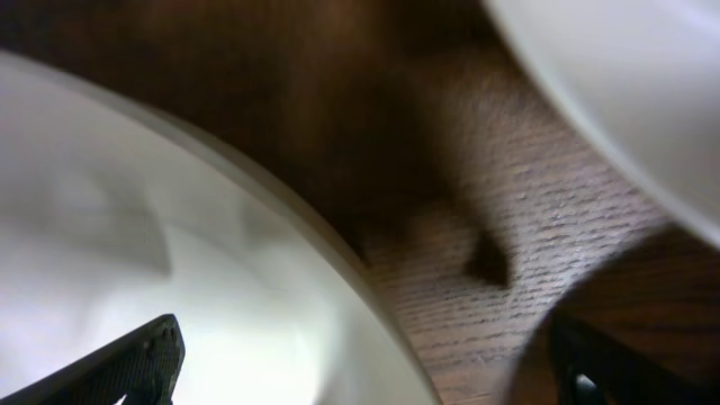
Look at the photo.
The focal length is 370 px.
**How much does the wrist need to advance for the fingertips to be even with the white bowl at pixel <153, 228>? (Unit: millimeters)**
26

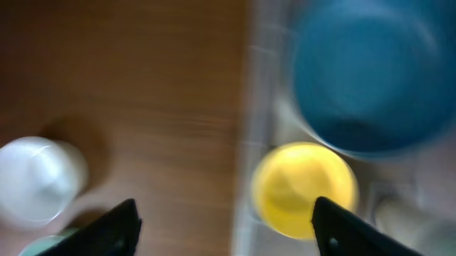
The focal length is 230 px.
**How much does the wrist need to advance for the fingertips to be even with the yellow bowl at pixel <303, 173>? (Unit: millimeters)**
201

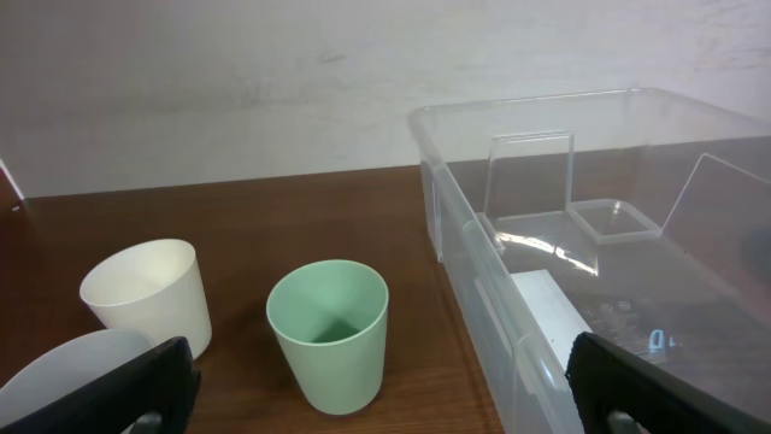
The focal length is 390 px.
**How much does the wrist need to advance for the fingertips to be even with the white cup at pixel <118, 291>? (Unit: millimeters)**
177

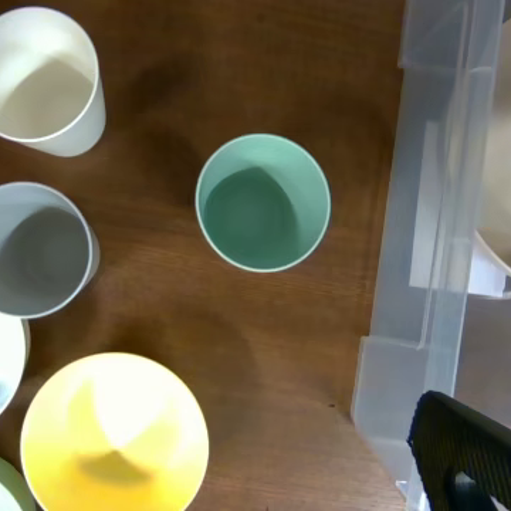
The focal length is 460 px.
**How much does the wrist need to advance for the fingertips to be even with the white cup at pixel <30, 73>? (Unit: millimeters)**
266

